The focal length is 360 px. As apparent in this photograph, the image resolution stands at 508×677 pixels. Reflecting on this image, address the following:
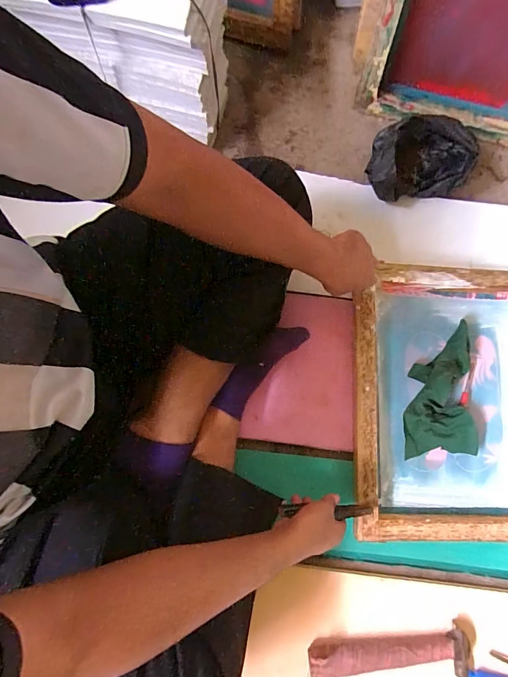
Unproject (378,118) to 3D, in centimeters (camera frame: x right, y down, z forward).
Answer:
(26.5, -44.6, 74.7)

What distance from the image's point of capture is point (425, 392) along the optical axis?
23.76 inches

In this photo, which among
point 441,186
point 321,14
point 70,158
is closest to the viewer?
point 70,158

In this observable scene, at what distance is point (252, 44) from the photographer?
2.582ft

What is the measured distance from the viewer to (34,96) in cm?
26.7

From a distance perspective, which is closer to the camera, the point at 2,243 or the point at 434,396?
the point at 2,243

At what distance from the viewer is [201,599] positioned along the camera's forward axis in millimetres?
369

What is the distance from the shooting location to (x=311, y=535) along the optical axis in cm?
45.2

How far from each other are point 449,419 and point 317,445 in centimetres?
23.5

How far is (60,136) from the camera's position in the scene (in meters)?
0.28

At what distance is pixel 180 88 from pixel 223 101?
0.537 ft

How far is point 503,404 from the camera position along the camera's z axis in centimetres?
60.0

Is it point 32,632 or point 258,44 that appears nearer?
point 32,632

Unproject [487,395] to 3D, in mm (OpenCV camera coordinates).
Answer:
(430, 107, 606)

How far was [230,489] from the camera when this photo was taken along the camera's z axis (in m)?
0.55

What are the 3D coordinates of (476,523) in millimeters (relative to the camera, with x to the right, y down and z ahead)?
(368, 307, 535)

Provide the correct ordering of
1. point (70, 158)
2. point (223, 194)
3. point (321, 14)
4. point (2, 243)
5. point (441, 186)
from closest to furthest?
point (70, 158), point (2, 243), point (223, 194), point (441, 186), point (321, 14)

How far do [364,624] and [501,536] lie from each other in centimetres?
26.4

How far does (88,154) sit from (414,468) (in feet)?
2.04

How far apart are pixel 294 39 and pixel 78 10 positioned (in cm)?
42.7

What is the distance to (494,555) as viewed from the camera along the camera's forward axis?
54.9 cm

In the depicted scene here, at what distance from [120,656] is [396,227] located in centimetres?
73.3

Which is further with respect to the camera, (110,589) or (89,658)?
(110,589)
